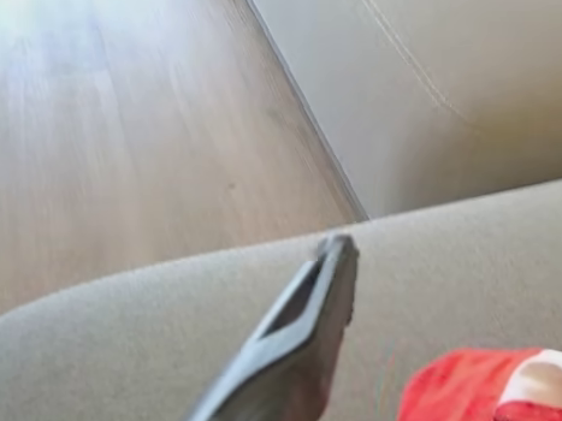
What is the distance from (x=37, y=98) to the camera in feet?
3.80

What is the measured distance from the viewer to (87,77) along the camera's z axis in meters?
1.20

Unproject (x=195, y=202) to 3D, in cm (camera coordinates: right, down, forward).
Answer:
(-12.3, -1.4, 99.2)

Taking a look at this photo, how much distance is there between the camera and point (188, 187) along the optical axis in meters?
1.02

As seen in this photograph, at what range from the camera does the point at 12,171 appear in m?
1.04

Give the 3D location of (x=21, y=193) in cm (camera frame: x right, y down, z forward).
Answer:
(-36.0, -3.0, 100.5)

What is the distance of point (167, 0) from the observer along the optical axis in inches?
55.68

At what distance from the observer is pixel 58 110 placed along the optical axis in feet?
3.73

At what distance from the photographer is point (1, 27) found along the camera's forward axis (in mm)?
1312

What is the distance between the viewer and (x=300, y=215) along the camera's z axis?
0.97 meters

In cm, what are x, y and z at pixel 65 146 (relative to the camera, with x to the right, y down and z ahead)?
(-32.7, -10.6, 107.7)

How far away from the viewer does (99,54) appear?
125.5cm
